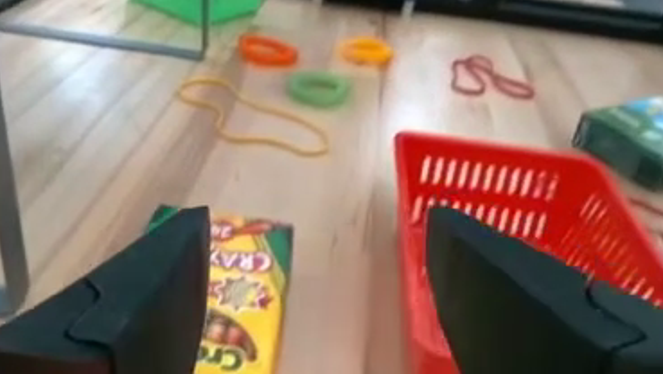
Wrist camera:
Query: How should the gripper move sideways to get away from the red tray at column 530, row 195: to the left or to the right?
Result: left
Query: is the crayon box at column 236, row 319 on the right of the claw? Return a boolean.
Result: false
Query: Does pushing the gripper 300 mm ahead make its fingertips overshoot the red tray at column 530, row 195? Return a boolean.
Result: true
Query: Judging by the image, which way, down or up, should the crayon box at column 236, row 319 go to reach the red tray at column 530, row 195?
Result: up
